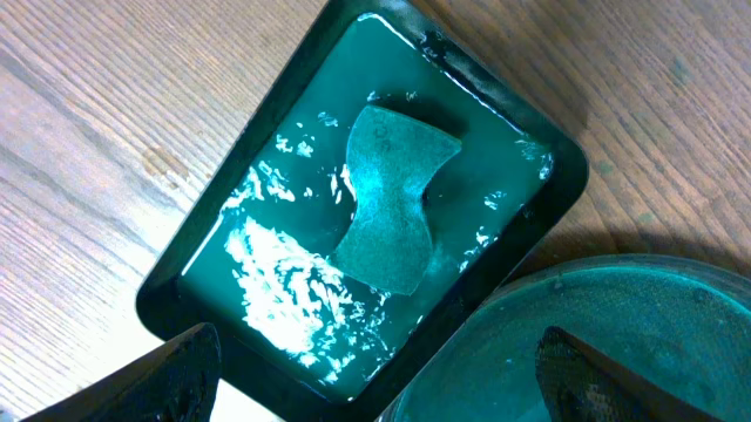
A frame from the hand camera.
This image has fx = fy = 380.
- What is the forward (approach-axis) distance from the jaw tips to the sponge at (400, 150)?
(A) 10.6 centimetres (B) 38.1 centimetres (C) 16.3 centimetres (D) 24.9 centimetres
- C
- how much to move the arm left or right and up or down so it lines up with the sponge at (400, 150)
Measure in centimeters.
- 1.5 centimetres right, 0.1 centimetres up
